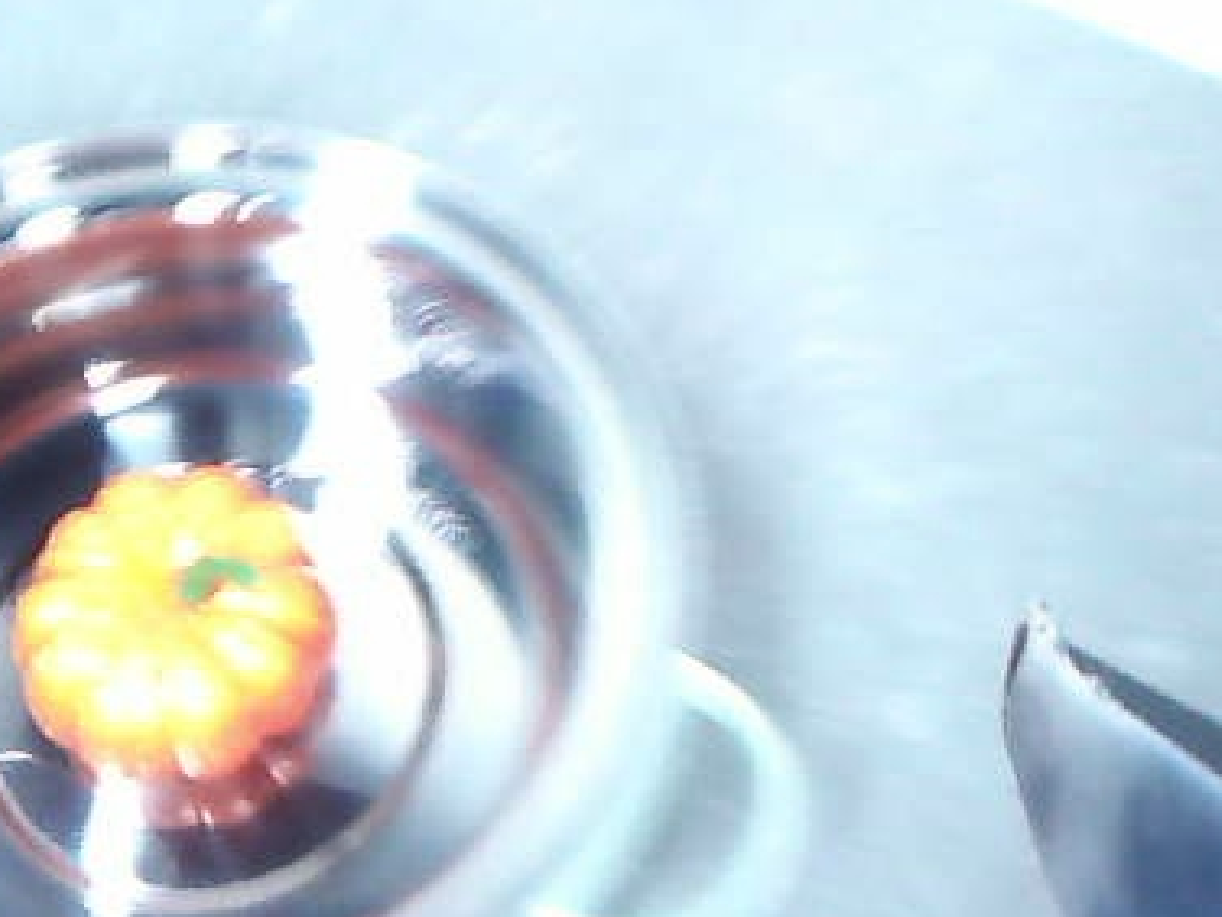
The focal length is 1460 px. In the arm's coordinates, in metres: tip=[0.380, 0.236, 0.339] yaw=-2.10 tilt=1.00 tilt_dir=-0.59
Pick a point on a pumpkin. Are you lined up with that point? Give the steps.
Pumpkin: at (173, 622)
Spot straight below the gripper: below the picture
Gap right in the picture ≈ -0.057 m
Gap up in the picture ≈ 0.102 m
Picture right, in the arm's axes = (cos(yaw), sin(yaw)) = (cos(-2.10), sin(-2.10)) = (-0.505, -0.863)
Picture up, in the arm's axes = (-sin(yaw), cos(yaw)) = (0.863, -0.505)
Move = gap right × picture right + gap up × picture up = -0.057 × (-0.505, -0.863) + 0.102 × (0.863, -0.505) = (0.117, -0.002) m
Target = tip + move = (0.380, 0.236) + (0.117, -0.002) = (0.497, 0.234) m
Length of the move = √(0.117² + (-0.002)²) = 0.117 m
Lined up (within 0.02 m)? 0.117 ≥ 0.02, so no
